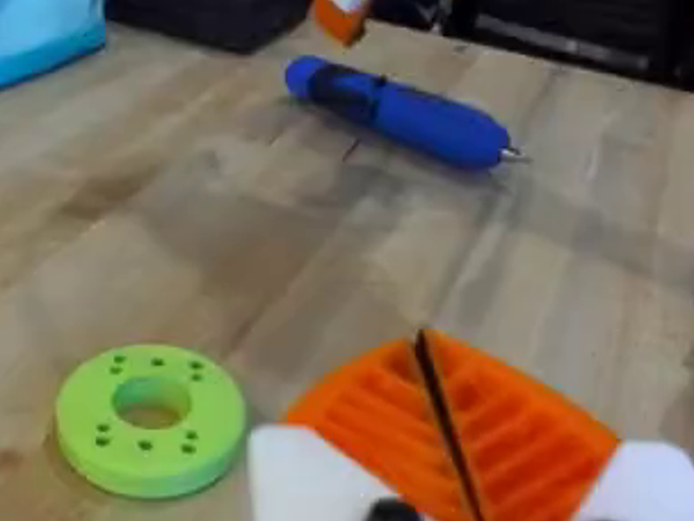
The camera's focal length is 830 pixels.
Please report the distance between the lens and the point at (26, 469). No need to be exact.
35 centimetres
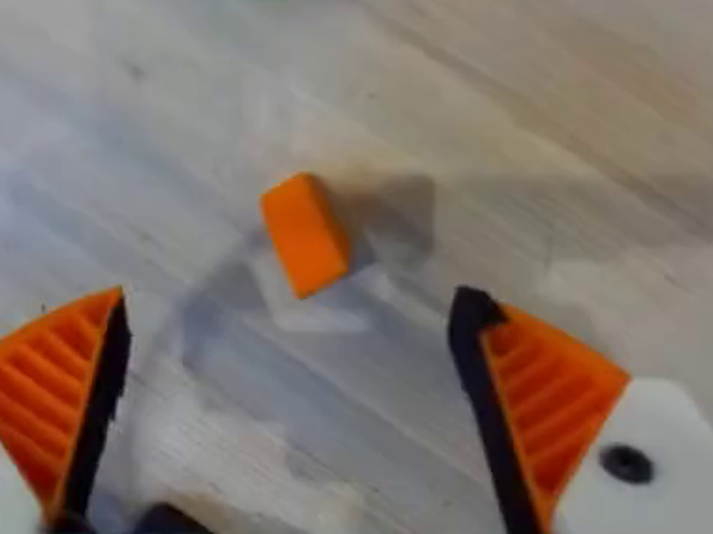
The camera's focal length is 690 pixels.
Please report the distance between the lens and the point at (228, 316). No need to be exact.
32 centimetres
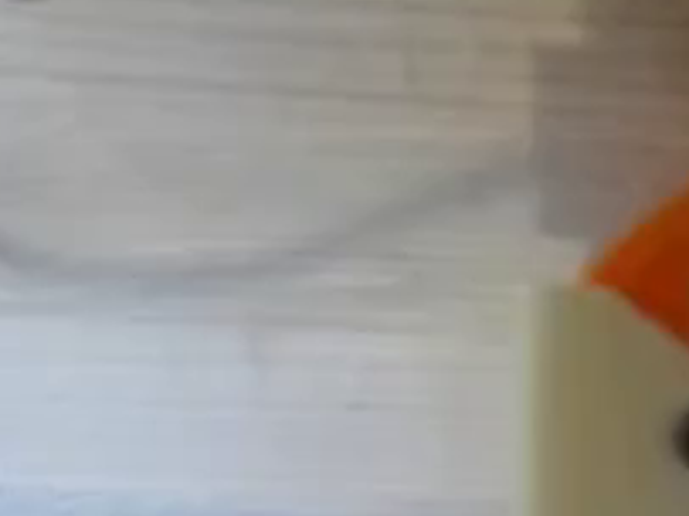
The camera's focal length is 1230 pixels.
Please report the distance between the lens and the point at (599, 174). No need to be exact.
19 centimetres
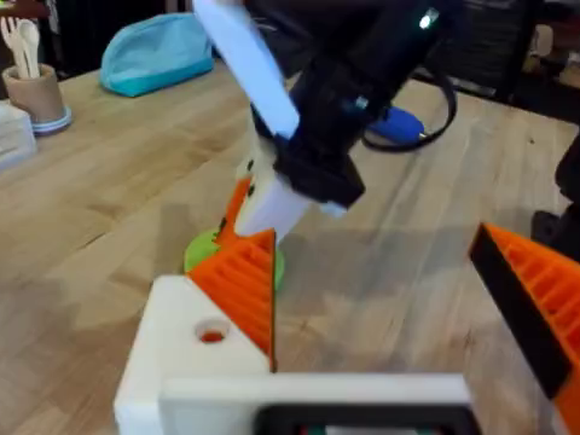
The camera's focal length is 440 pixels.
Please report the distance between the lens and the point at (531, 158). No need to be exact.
69 centimetres
